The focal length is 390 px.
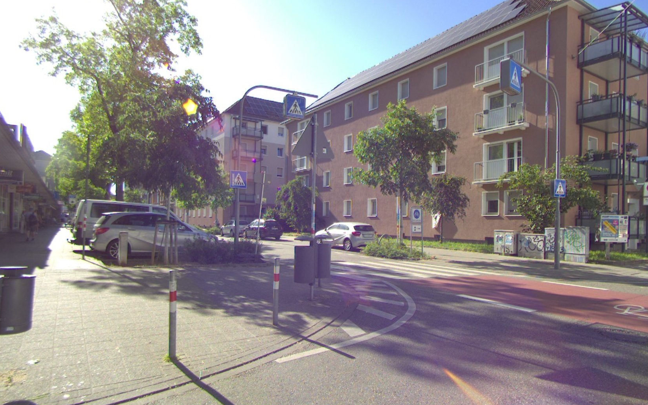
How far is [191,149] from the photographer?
11453 mm

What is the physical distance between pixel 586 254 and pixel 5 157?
80.0ft

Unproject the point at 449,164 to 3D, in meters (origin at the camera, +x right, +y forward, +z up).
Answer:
(8.10, 25.49, 2.36)

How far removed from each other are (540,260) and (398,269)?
23.7ft

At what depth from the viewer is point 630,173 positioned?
20575mm

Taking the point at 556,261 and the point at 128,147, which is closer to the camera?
the point at 128,147

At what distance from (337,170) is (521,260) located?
22000mm

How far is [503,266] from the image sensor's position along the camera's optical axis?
44.0 ft

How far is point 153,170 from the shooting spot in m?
10.1

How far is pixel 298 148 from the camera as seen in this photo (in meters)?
6.84

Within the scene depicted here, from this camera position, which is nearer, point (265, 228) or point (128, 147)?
point (128, 147)

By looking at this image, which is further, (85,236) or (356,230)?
(356,230)

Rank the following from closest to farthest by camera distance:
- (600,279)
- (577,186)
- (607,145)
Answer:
(600,279)
(577,186)
(607,145)

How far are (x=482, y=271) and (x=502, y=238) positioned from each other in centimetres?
756

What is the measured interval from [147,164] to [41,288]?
4949 mm

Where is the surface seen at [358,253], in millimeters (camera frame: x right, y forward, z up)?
(1480, 16713, -2099)

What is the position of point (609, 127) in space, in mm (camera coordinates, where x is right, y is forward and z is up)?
(16045, 22676, 4030)

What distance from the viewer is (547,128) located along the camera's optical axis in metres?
20.7

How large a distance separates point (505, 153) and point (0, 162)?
28596 mm

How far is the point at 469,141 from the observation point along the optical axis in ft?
79.9

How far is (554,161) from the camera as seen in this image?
20312mm

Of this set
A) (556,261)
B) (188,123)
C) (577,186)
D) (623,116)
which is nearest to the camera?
(188,123)

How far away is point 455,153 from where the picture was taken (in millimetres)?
25207
